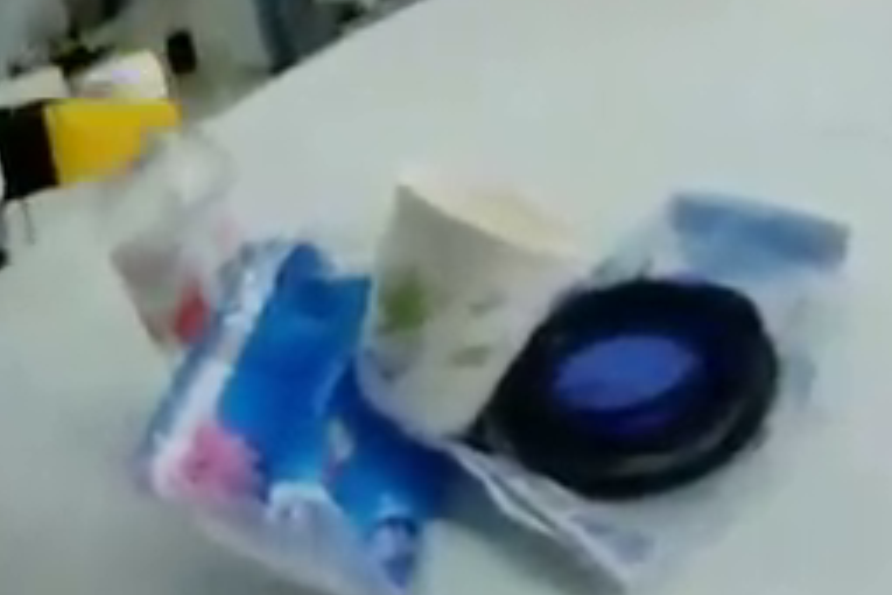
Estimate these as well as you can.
For my lab report, what is the width of the paper cup seen at 470,264 (inches)? Roughly is fine. Digits only. 2
How far off is the paper cup seen at 470,264 from whoever took this picture (inches)? Roughly is fine. Digits only. 9
Need to know how long the paper cup seen at 470,264 is before moving on. (Unit: inches) Roughly is fine. Digits only. 3
